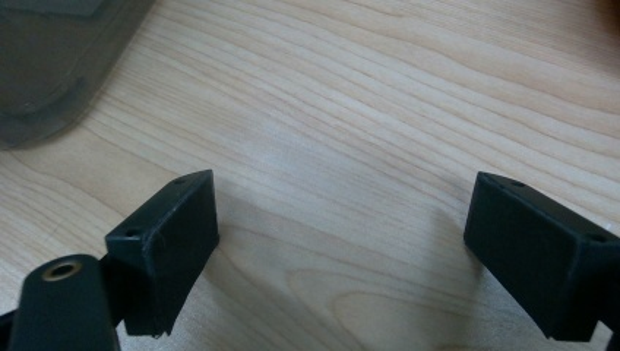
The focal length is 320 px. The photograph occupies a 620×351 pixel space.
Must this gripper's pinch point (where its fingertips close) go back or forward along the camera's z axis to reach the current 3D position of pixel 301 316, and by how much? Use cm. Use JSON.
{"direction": "back", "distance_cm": 2.2}

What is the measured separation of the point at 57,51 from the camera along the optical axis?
0.456ft

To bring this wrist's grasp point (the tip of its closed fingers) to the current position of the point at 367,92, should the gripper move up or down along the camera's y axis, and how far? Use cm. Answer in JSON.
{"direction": "up", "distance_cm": 4.0}

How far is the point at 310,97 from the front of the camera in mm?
128

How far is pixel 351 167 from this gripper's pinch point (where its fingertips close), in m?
0.01

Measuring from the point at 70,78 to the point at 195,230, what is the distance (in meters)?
0.11

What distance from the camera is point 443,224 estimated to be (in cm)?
10.3

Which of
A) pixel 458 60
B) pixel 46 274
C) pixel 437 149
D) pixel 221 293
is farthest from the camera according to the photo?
pixel 458 60

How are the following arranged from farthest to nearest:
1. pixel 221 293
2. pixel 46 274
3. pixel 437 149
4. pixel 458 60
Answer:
1. pixel 458 60
2. pixel 437 149
3. pixel 221 293
4. pixel 46 274

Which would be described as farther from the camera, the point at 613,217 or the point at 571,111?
the point at 571,111

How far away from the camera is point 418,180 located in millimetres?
110

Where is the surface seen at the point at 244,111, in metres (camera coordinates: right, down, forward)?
(-0.025, -0.025, 0.125)

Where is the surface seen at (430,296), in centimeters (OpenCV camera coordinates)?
(3.6, 3.6, 9.3)

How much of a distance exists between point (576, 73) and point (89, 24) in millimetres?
218

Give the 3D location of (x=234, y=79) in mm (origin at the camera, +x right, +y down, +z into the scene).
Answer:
(-31, -40, 133)

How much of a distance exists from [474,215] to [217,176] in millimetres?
82

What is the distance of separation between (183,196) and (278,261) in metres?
0.04

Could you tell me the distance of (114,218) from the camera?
4.12 inches

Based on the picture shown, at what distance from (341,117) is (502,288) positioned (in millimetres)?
78

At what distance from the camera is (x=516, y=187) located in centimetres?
7.7

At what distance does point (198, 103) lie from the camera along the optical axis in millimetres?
127

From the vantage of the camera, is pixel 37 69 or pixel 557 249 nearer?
pixel 557 249

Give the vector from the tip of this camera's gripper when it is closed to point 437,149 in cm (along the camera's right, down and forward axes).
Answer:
(3.8, -1.6, 0.4)

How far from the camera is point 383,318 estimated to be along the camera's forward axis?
3.55 inches

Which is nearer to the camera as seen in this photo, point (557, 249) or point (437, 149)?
point (557, 249)

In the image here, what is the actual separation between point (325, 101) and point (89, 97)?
3.76 inches

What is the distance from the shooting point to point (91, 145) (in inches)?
4.65
